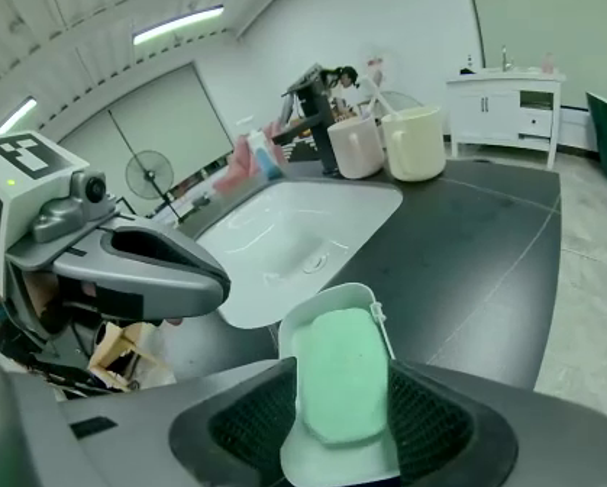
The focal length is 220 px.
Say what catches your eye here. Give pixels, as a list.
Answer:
- shallow white plastic soap dish (333, 471)
- pale green rounded bar (342, 376)

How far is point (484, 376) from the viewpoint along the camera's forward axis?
9.0cm

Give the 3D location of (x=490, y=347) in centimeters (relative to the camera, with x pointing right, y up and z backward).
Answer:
(11.8, -6.7, -10.0)

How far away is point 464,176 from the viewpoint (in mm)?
246

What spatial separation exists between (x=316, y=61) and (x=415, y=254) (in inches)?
148.57

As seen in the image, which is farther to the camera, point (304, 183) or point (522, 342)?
point (304, 183)

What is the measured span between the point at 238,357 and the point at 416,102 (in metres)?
3.01

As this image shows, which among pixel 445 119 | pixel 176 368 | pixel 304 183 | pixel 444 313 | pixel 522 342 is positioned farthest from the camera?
pixel 445 119

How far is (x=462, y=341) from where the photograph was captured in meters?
0.11

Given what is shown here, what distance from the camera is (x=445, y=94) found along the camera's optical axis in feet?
6.06

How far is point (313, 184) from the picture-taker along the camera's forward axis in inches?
18.41

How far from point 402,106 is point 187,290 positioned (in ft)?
9.57

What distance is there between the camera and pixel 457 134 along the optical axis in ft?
5.49

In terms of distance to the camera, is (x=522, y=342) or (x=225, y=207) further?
(x=225, y=207)

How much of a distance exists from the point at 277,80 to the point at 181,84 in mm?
1841

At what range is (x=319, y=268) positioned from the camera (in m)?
0.40

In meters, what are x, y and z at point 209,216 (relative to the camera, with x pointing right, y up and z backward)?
(-0.269, 0.077, -0.618)

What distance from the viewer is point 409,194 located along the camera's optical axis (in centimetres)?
26.8
